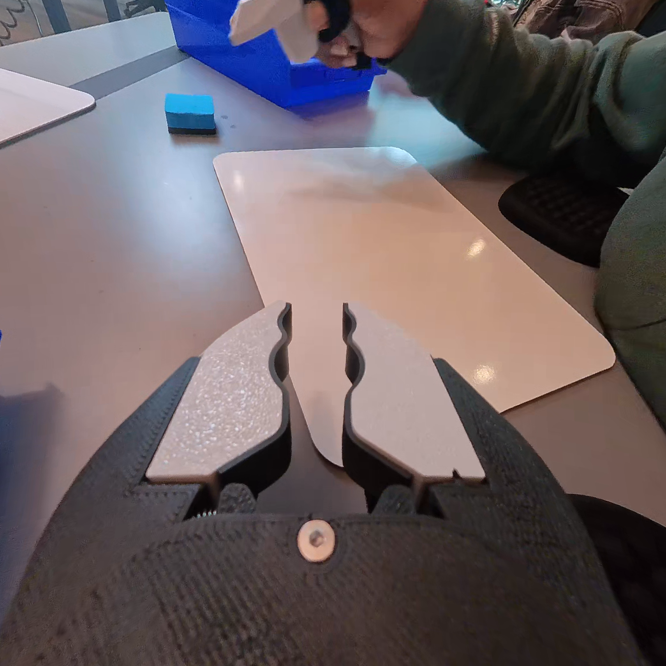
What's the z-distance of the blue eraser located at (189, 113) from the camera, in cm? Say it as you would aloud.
thirty-one centimetres
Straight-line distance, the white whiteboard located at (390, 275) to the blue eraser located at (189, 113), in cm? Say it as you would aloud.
twenty-eight centimetres
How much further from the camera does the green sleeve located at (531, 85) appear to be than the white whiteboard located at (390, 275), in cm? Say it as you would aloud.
seven centimetres
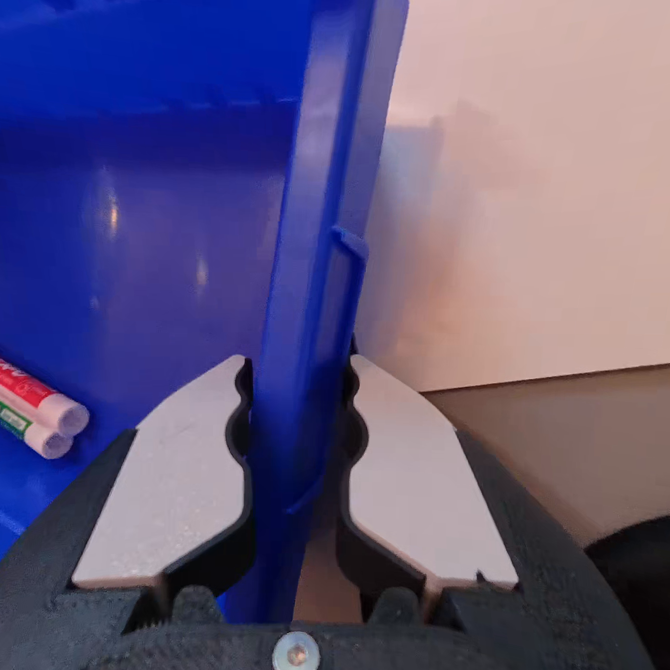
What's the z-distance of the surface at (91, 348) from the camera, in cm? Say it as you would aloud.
twenty centimetres
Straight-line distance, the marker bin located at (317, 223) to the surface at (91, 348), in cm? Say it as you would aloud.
sixteen centimetres
